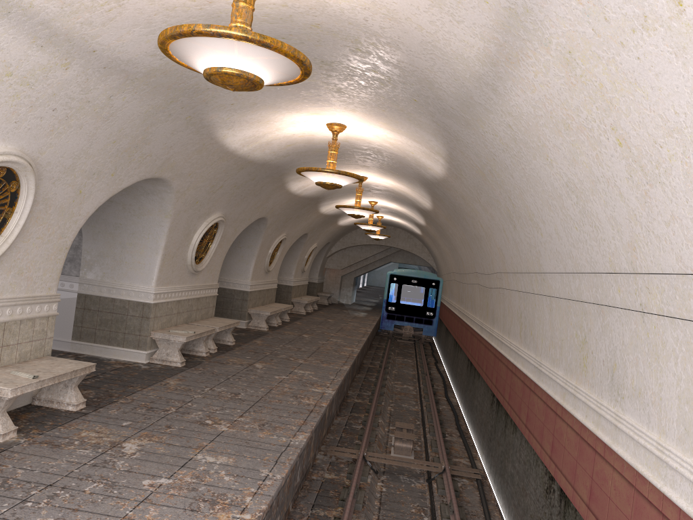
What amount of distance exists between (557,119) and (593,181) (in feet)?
1.53

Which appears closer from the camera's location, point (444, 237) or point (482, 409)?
point (482, 409)

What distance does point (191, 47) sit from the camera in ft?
12.1

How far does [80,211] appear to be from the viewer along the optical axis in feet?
22.8

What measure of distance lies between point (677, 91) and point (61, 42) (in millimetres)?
4361

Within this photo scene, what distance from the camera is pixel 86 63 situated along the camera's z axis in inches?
203

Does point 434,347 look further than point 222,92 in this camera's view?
Yes

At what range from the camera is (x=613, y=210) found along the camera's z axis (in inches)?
148

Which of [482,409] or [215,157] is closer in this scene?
[215,157]

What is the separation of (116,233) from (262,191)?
135 inches

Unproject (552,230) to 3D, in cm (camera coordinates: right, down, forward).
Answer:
(184, -26, 535)

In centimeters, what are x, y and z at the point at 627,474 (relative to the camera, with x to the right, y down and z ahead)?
(183, 139, 390)

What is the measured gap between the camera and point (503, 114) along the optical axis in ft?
15.5

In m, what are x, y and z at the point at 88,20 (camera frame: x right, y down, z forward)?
(-1.99, -1.84, 4.62)

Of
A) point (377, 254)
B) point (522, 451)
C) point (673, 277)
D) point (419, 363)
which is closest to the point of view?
point (673, 277)

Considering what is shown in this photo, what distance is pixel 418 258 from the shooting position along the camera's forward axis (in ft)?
99.0

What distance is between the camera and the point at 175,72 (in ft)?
19.6

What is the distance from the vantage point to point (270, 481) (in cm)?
535

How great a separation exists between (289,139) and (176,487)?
603cm

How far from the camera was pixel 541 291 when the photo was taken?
6.48 meters

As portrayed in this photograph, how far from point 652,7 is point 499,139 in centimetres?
303

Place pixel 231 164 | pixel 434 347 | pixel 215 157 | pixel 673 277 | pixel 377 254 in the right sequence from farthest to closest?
pixel 377 254, pixel 434 347, pixel 231 164, pixel 215 157, pixel 673 277

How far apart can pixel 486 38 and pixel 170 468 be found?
437 centimetres
